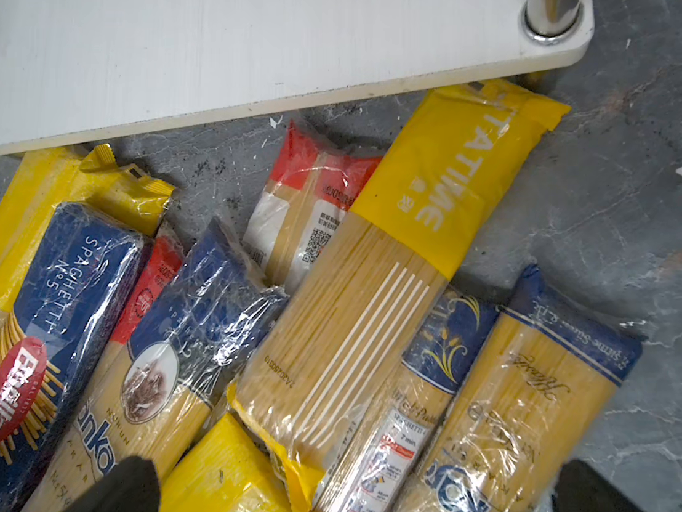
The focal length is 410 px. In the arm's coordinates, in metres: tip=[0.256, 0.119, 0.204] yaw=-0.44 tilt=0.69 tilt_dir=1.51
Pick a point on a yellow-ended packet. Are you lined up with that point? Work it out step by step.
Yellow-ended packet: at (55, 177)
Going straight down, the gripper lands at: (433, 374)
Offset right in the image: about -0.327 m
Offset up in the image: about 0.149 m
Image right, in the arm's axes = (cos(yaw), sin(yaw)) = (cos(-0.44), sin(-0.44)) = (0.905, -0.426)
Image up, in the arm's axes = (-sin(yaw), cos(yaw)) = (0.426, 0.905)
Move = offset right * image right + offset up * image up = -0.327 * (0.905, -0.426) + 0.149 * (0.426, 0.905) = (-0.232, 0.274) m
Target = tip + move = (0.256, 0.119) + (-0.232, 0.274) = (0.024, 0.393) m
Distance to move = sqrt((-0.232)^2 + 0.274^2) = 0.359 m
Lined up (within 0.02 m)? 0.359 >= 0.02, so no
